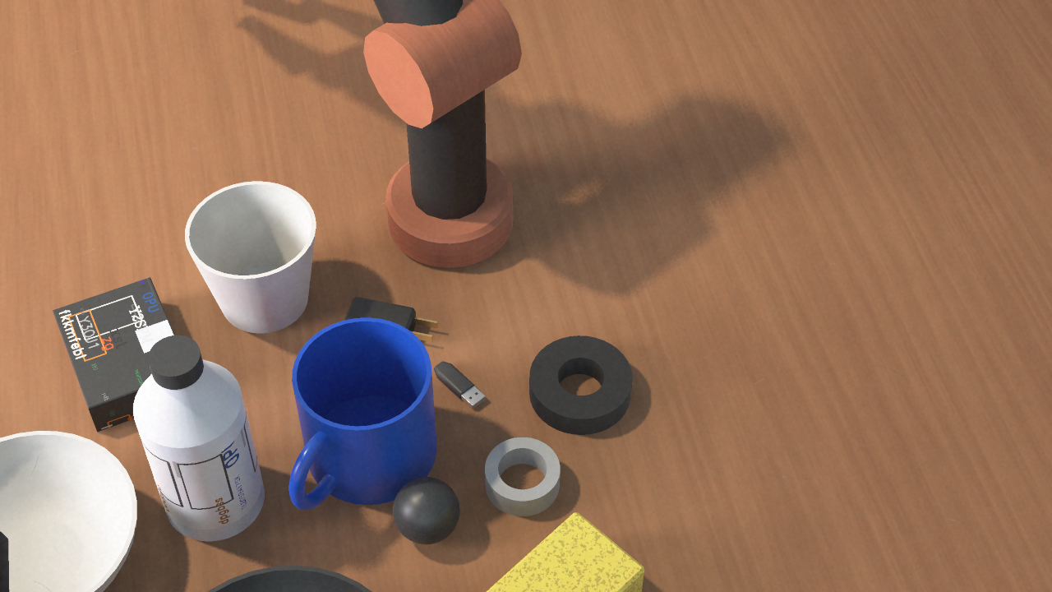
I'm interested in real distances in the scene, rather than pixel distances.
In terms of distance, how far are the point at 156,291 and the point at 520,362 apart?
0.897ft

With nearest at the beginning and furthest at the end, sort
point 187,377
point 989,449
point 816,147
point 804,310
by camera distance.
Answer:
point 187,377
point 989,449
point 804,310
point 816,147

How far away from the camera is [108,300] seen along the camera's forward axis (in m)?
1.077

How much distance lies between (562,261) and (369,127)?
0.206m

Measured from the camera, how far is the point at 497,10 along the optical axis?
3.324 feet

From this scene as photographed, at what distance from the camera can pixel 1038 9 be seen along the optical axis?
1324 mm

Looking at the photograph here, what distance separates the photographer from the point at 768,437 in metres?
1.043

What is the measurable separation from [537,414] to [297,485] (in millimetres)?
187

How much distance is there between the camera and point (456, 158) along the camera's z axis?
1.071m

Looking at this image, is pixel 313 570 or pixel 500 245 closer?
pixel 313 570

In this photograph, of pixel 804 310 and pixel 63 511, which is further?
pixel 804 310

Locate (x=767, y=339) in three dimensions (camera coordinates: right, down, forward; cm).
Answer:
(17.2, 3.1, 109.5)

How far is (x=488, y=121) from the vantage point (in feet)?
4.047

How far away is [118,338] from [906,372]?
0.549 m

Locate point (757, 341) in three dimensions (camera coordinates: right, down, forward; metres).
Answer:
(0.165, 0.033, 1.094)

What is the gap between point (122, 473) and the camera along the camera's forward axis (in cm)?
96.7

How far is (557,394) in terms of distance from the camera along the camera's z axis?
1.041m

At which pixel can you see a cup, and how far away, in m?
(255, 246), 1.118 m

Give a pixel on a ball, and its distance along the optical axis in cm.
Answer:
[426,511], 95.9 cm
